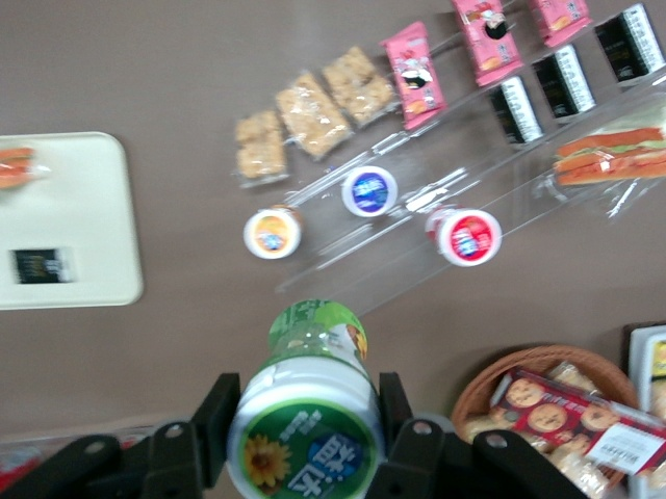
The spot at pixel (58, 200) has a depth from the camera of 24.0 inches.
The picture puts the green gum seen at (307, 432) at a depth of 5.1 inches.
In camera coordinates, the spot at pixel (480, 270) has a depth of 24.8 inches.
Seen from the camera, the spot at pixel (393, 261) lies at a depth of 24.6 inches.
The distance between the lens and the spot at pixel (327, 255) is 24.6 inches.
